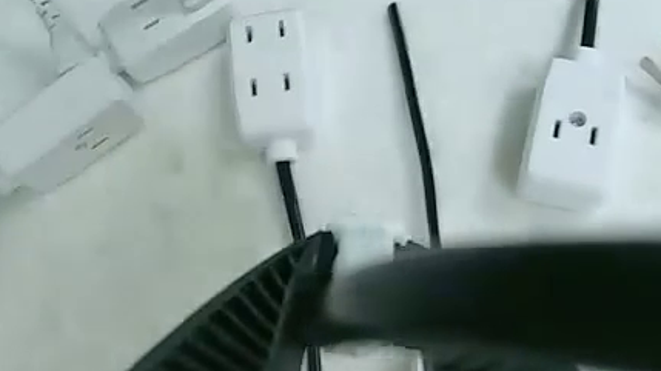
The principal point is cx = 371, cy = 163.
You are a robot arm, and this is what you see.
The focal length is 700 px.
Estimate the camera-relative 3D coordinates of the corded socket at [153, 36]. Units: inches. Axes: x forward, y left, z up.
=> (10.2, 3.2, 1.8)
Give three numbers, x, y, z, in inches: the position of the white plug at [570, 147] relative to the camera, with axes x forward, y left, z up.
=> (8.9, -2.5, 0.2)
